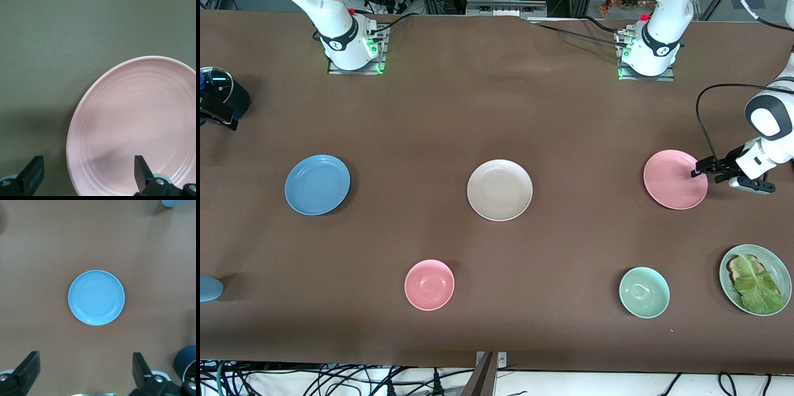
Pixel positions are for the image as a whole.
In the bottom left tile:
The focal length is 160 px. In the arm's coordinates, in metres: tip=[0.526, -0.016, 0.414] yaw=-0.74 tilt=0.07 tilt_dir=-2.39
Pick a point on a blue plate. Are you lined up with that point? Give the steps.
Blue plate: at (96, 298)
Where the gripper would land: (94, 293)
Error right in the picture ≈ 0.006 m
Error up in the picture ≈ -0.017 m
Picture right, in the arm's axes = (cos(yaw), sin(yaw)) = (cos(-0.74), sin(-0.74)) = (0.738, -0.674)
Picture up, in the arm's axes = (-sin(yaw), cos(yaw)) = (0.674, 0.738)
Move = error right × picture right + error up × picture up = 0.006 × (0.738, -0.674) + (-0.017) × (0.674, 0.738) = (-0.007, -0.017) m
Goal = tip + move = (0.526, -0.016) + (-0.007, -0.017) = (0.519, -0.033) m
Length of the move = √((-0.007)² + (-0.017)²) = 0.018 m
Lined up (within 0.02 m)? 0.018 < 0.02, so yes
